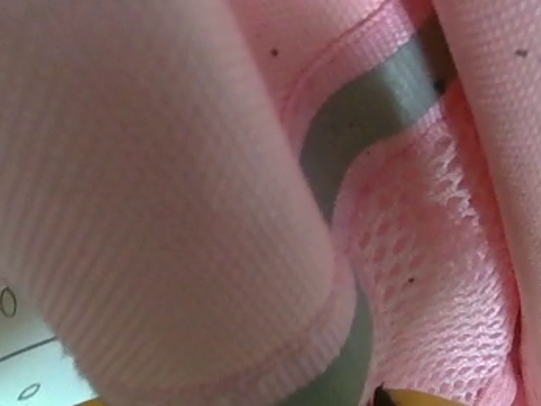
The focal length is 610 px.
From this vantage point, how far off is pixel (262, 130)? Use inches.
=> approximately 2.4 inches
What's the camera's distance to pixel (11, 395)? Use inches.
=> approximately 4.2 inches
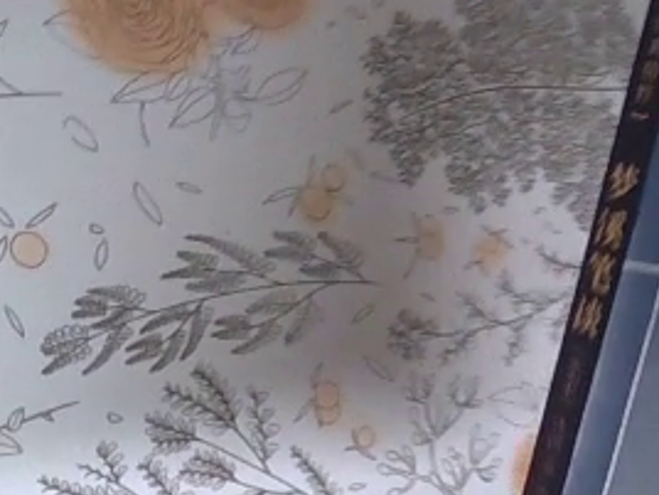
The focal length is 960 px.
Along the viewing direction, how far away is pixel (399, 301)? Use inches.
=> approximately 12.6 inches
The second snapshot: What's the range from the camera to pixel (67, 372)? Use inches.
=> approximately 10.1 inches
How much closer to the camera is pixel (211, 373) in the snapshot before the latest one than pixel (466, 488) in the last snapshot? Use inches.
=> 10.4 inches
